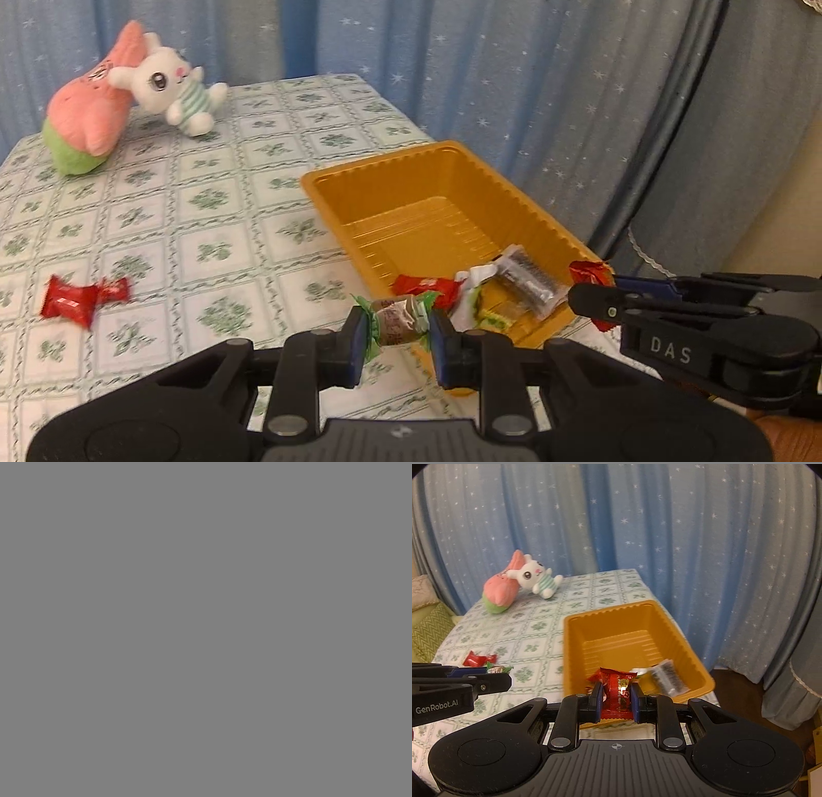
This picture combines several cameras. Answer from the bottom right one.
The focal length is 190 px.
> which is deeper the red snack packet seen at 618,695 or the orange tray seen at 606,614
The orange tray
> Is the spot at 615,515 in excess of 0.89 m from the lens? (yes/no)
No
